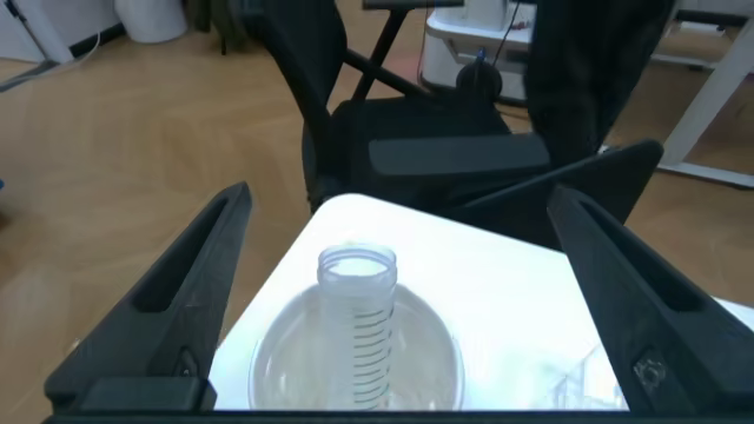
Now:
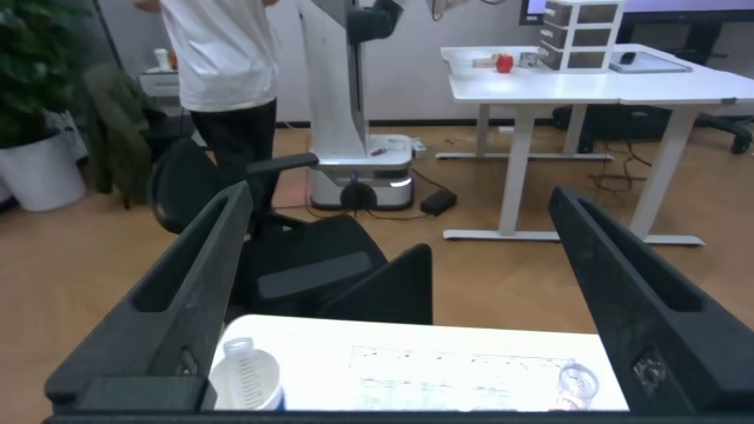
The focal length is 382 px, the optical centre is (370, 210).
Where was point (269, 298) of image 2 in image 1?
[382, 174]
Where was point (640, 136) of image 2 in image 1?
out of view
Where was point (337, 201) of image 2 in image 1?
[452, 84]
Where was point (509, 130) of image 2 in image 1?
[703, 28]
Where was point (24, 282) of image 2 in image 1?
[125, 111]
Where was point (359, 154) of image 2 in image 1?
[494, 25]
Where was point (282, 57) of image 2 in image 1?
out of view
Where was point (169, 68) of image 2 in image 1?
out of view
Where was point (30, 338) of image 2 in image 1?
[126, 166]
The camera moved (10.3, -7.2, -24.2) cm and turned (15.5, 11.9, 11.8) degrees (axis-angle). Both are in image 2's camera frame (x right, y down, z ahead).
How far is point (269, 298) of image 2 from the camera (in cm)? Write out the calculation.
Same point in image 1: (382, 174)
Lens distortion: small
Corrected for the turn = (382, 174) rotated by (-15.5, -11.9, -11.8) degrees = (305, 285)
Shift in x = 305 − 269 = 36 px
Pixels from centre = 305 − 370 = -65 px
Depth = (focal length × move right − pixels from centre × move ahead) ÷ shift = (382 × 10.3 − (-65) × (-24.2)) ÷ 36 = (3934.6 − 1573) ÷ 36 = 2361.6 ÷ 36 = 65.6 cm
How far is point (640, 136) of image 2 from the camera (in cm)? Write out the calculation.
Same point in image 1: out of view, so can't triangulate
Depth by eye ≈ 276.3 cm
